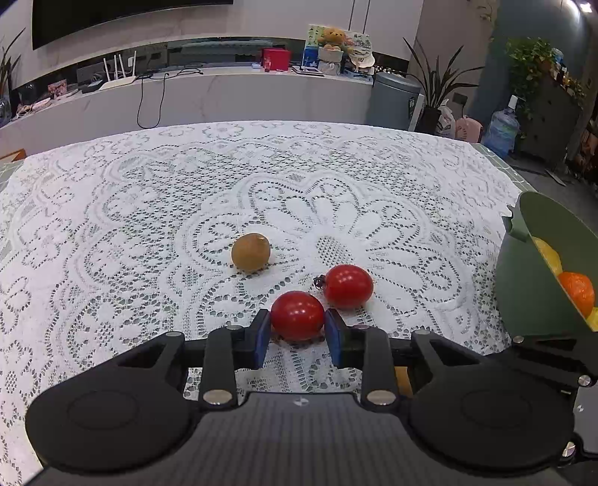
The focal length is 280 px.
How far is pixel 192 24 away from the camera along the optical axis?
106.2 centimetres

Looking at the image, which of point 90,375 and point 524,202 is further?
point 524,202

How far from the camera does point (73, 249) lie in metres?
0.186

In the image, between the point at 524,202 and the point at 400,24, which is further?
the point at 400,24

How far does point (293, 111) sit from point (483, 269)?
1.391m

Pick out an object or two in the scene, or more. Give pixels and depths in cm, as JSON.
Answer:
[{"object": "brown fruit", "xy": [250, 257], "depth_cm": 18.6}, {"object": "bowl", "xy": [523, 295], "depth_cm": 14.6}]

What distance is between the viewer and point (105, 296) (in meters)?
0.162

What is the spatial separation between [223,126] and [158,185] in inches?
6.79

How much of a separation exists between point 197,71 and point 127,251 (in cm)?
139.3

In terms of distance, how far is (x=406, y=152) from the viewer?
398 mm

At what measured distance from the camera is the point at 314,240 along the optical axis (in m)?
0.228

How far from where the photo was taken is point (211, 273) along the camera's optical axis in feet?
0.628

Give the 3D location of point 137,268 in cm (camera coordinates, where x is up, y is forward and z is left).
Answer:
(-1.4, 18.5, 12.2)

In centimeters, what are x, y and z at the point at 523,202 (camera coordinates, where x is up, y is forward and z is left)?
(4.3, 18.9, -20.1)

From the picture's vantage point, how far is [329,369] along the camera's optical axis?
15.3 centimetres

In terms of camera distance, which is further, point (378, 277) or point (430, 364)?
point (378, 277)

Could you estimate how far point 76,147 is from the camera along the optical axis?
1.047 feet

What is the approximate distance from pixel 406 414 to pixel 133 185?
0.306 m
